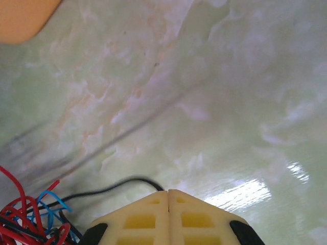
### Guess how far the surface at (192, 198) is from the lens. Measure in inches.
Approximately 3 in.

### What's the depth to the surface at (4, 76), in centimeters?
It's about 21 cm away.

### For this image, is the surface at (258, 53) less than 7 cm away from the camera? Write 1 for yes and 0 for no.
0

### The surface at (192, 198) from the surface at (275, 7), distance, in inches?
I get 6 in.

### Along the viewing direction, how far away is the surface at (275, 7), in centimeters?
The depth is 15 cm.

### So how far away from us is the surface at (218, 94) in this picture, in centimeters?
Close to 17 cm.

